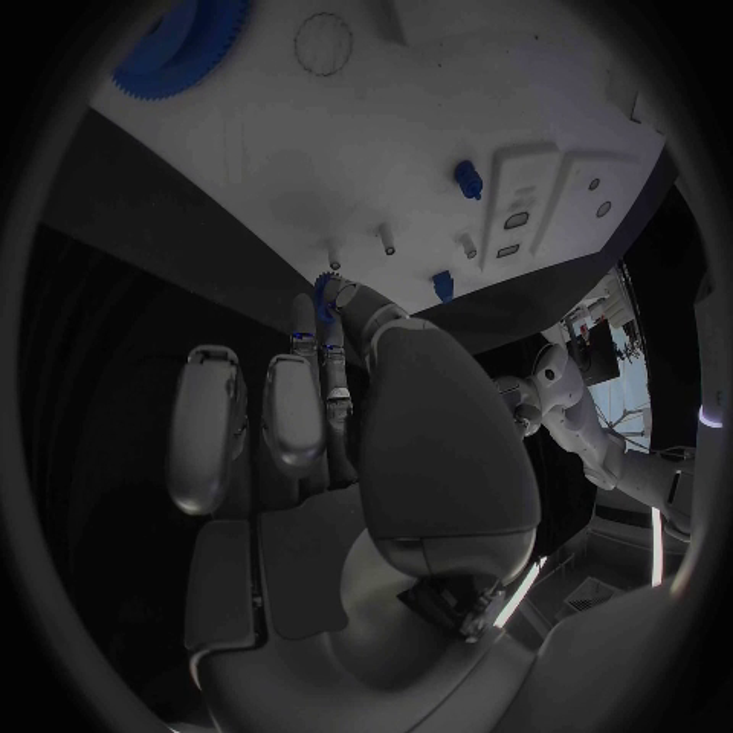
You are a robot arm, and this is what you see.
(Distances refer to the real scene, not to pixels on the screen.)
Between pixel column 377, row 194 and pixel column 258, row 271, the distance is 11 cm.
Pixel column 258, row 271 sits 15 cm from the camera.
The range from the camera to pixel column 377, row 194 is 11 cm.
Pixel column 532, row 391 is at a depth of 27 cm.
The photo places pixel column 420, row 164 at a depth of 10 cm.
